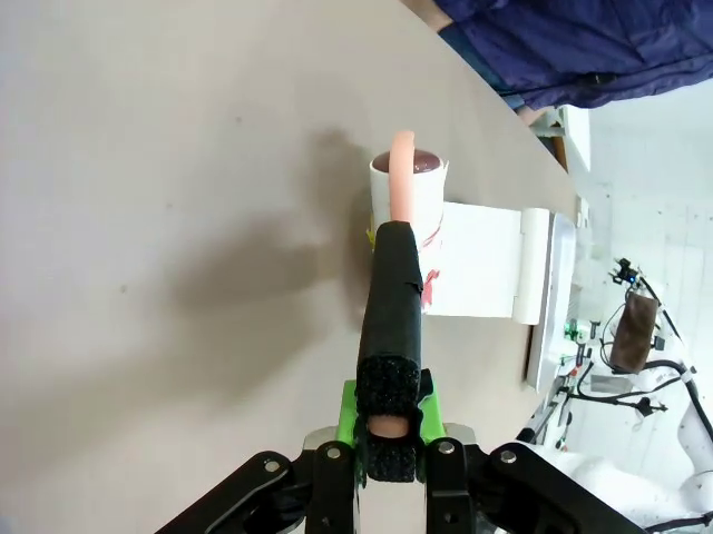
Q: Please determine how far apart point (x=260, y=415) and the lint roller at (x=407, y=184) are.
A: Approx. 15.2 cm.
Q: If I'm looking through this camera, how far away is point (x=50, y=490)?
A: Approx. 12.1 cm.
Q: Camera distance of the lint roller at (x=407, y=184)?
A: Approx. 20.7 cm.
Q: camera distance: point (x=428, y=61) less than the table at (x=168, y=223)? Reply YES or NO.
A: NO.
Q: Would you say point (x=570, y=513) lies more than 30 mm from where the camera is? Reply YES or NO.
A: YES.
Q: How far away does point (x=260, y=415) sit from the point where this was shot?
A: Approx. 21.8 cm.
